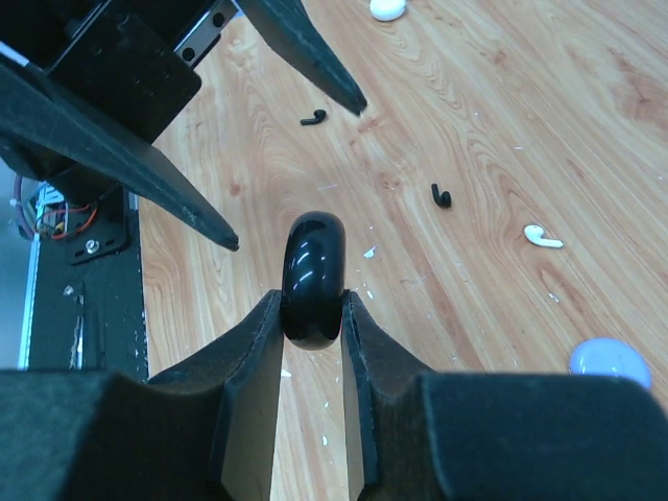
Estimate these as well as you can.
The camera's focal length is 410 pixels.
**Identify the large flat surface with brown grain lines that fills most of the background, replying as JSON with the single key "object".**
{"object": "wooden tabletop"}

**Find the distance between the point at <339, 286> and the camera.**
0.131 m

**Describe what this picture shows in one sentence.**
A gripper holds a glossy black rounded object above a wooden tabletop scattered with black and white earbuds and pale rounded objects, while another robot gripper reaches in from the upper left.

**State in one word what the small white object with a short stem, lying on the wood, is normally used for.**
Listening

